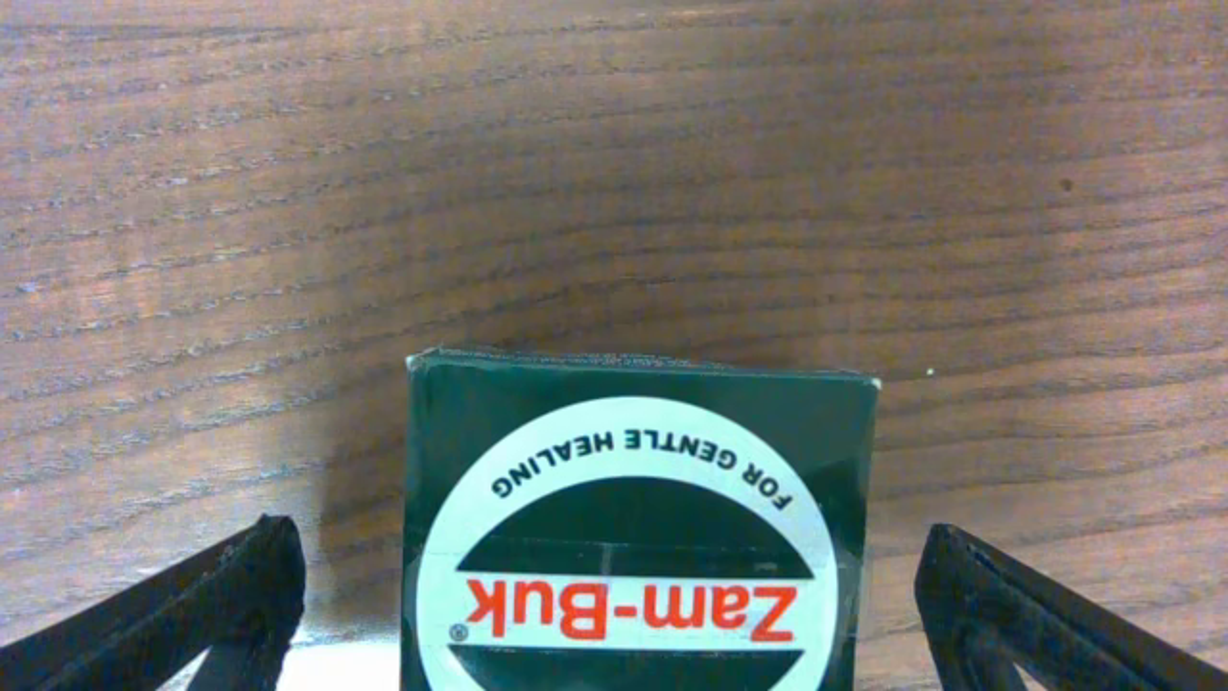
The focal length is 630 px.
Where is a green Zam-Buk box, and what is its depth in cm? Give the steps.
Position in the image: (637, 498)
Endpoints: (404, 519), (865, 532)
Size in the image = √((865 − 404)² + (532 − 519)²) = 461 px
True size ≈ 6.0 cm
Distance = focal length × true size / size in the image = 630 × 6.0 / 461 = 8.2 cm
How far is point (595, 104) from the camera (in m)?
0.105
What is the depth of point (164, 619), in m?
0.067
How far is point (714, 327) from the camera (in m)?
0.107
